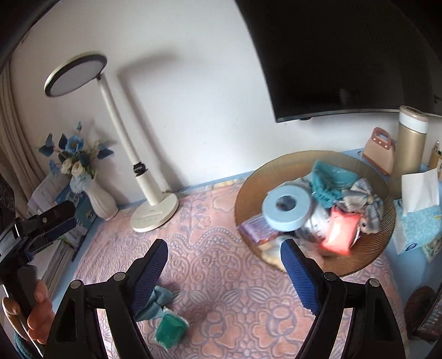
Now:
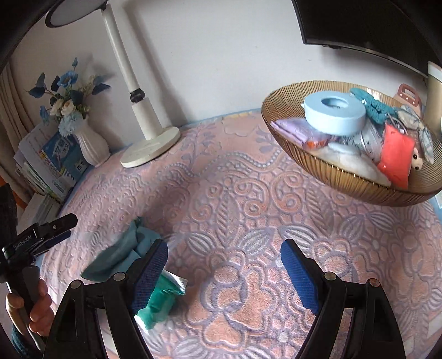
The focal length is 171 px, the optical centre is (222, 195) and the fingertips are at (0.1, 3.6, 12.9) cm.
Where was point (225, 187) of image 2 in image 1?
[213, 258]
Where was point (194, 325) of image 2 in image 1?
[196, 345]
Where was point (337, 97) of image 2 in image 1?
[290, 195]
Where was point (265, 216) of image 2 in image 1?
[237, 280]
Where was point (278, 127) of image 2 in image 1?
[241, 229]
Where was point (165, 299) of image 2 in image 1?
[177, 331]
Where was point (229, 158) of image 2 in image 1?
[216, 233]
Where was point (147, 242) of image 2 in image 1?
[163, 296]
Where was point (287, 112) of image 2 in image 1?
[257, 198]
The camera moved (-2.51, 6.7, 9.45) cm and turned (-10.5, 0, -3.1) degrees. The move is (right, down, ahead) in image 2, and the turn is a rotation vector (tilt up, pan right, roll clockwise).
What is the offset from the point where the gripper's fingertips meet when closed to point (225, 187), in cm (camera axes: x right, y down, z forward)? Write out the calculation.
In image 1: (213, 258)
Lens distortion: too large to triangulate
Estimated depth: about 21.1 cm
Right of the camera = (x - centre x) * depth / focal length = (225 - 222) * 21.1 / 171 = 0.4 cm
Down from the camera = (y - centre y) * depth / focal length = (187 - 195) * 21.1 / 171 = -1.0 cm
From the fingertips = (right, down, depth) - fingertips = (0.4, -1.0, 21.1) - (0.1, 3.6, 12.9) = (0.3, -4.6, 8.2) cm
Is that point where the fingertips would close? no
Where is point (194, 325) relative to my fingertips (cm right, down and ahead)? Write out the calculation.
In image 1: (196, 345)
Lens distortion: too large to triangulate
Estimated depth: about 11.5 cm
Right of the camera: about -2.4 cm
Down from the camera: about 11.2 cm
From the fingertips = (right, down, depth) - fingertips = (-2.4, 11.2, 11.5) - (0.1, 3.6, 12.9) = (-2.5, 7.6, -1.4) cm
Is that point where the fingertips would close? no
